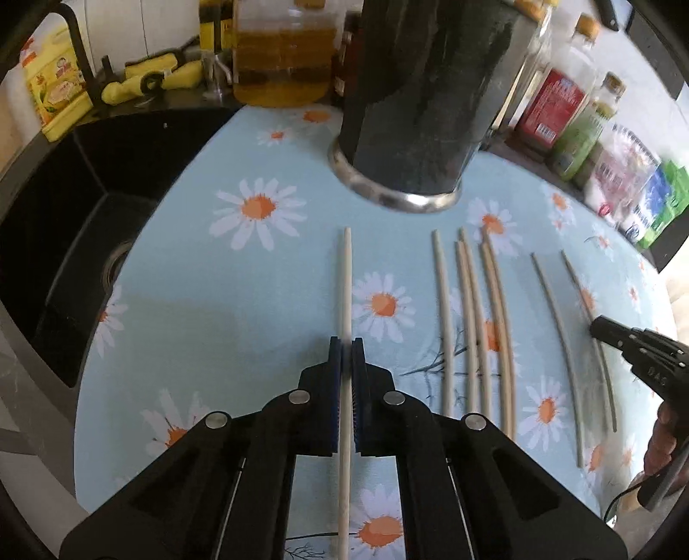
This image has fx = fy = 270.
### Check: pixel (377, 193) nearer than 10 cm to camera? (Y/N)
N

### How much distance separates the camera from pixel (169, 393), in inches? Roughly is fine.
4 in

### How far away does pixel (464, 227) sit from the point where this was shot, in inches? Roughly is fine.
7 in

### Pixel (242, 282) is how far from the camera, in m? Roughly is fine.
0.14 m

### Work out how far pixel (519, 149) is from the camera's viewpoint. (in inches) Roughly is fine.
11 in

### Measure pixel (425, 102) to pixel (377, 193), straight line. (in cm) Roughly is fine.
8 cm

